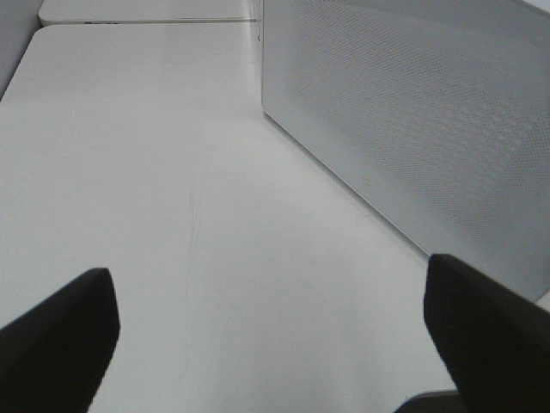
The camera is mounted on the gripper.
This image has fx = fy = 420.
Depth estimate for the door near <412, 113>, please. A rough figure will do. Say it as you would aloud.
three hundred thirty-three millimetres
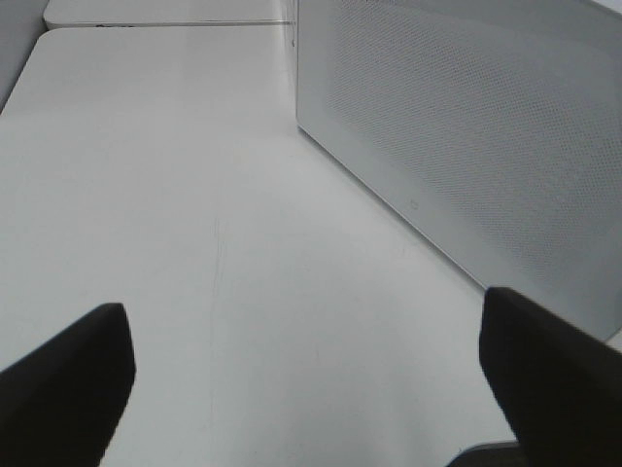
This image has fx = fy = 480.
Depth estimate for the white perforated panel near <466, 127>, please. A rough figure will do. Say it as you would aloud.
three hundred thirty-three millimetres
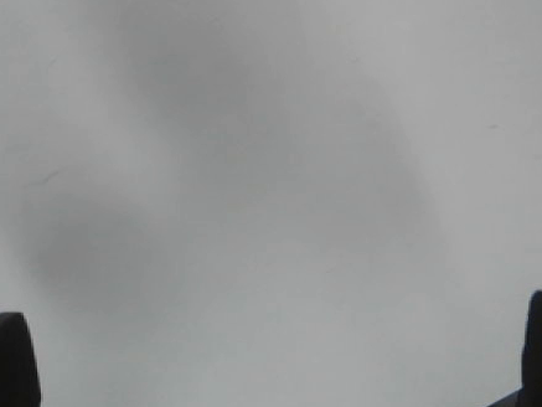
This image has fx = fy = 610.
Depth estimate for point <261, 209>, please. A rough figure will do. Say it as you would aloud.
two hundred fifty-five millimetres
